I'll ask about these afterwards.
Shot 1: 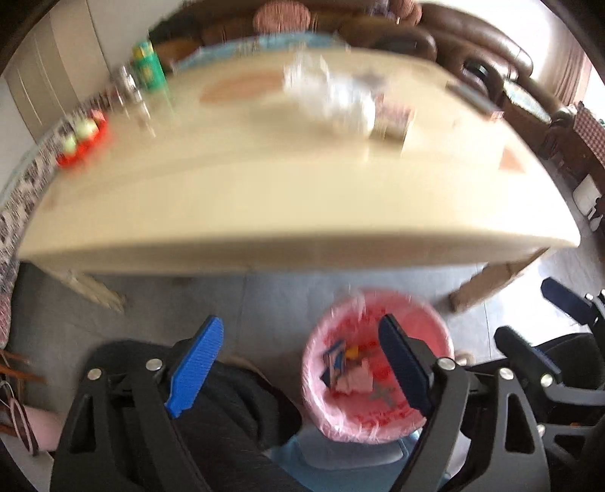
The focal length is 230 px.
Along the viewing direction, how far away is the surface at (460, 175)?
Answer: About 9.2 in
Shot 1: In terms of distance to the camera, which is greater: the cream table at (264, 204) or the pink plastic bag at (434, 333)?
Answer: The pink plastic bag
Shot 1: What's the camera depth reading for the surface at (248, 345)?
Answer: About 23.5 in
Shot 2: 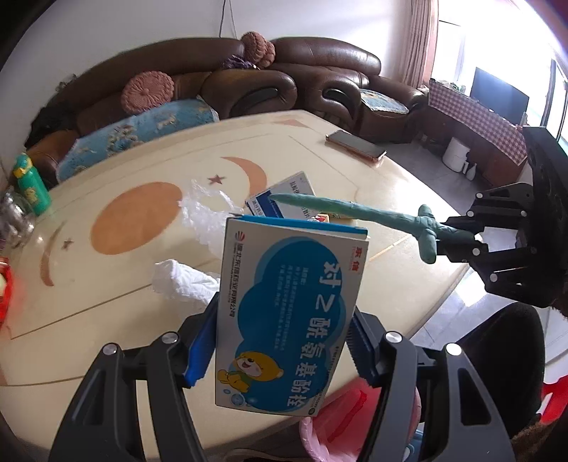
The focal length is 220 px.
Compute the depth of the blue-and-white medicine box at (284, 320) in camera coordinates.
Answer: About 3.5 in
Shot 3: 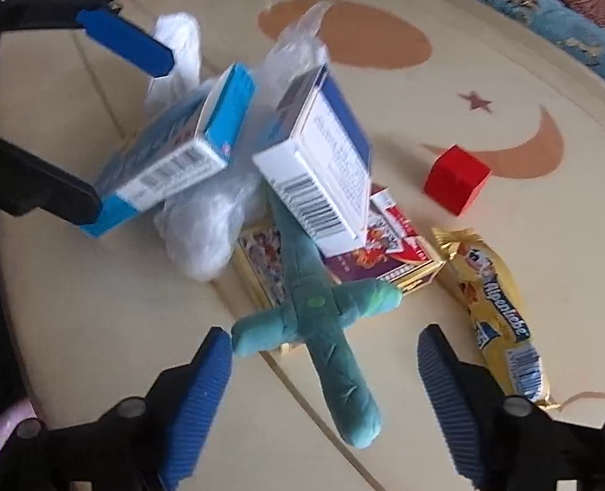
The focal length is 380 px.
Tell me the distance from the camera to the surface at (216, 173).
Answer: About 6.0 in
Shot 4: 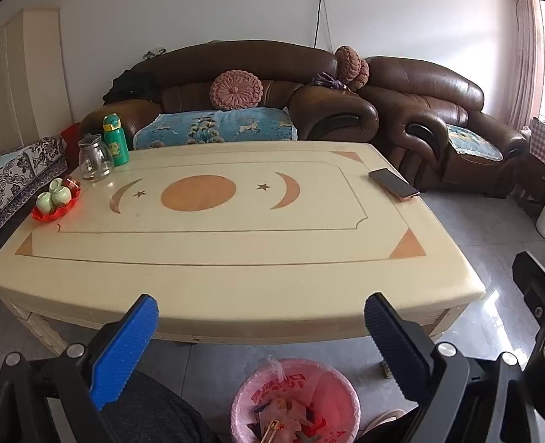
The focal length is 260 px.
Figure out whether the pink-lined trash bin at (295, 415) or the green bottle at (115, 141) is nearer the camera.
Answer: The pink-lined trash bin
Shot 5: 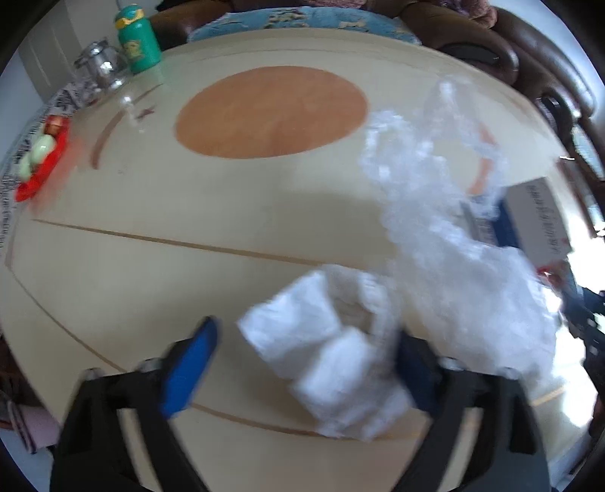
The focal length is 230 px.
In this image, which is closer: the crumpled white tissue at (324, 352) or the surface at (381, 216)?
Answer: The crumpled white tissue at (324, 352)
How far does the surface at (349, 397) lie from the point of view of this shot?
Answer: About 3.3 in
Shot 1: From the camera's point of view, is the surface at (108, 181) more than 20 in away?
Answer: No
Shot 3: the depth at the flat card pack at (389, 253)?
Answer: About 7.2 in
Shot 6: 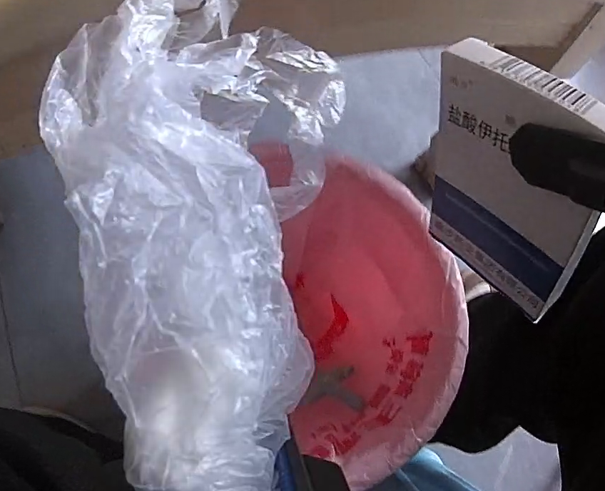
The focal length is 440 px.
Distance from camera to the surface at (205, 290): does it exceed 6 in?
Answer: No
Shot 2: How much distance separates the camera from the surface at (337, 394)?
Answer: About 7.5 in
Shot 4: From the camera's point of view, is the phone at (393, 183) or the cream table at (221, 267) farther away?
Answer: The phone
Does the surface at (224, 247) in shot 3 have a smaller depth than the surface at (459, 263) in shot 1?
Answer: Yes
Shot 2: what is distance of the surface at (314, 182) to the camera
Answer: About 16.5 in
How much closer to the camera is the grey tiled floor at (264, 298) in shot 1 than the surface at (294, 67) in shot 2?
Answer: 22.3 in
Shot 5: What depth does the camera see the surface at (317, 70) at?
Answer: About 9.0 in
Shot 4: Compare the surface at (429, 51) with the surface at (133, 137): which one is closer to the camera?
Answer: The surface at (133, 137)
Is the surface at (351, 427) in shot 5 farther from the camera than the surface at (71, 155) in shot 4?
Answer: No
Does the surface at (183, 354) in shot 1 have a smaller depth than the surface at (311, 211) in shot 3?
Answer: Yes
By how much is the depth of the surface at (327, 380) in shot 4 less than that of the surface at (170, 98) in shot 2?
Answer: 22.3 in
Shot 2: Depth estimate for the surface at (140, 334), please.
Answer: About 8.2 in
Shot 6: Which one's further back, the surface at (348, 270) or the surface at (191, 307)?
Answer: The surface at (348, 270)
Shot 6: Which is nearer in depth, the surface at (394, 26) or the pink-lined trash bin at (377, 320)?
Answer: The surface at (394, 26)
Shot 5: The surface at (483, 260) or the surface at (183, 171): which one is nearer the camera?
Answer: The surface at (483, 260)
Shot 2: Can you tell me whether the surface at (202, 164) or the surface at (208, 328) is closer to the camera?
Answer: The surface at (208, 328)
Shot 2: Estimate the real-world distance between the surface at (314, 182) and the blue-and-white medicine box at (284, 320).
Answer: About 14.4 in
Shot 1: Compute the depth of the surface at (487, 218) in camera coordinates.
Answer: About 8.0 in
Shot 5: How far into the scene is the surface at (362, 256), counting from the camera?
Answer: About 5.4 in
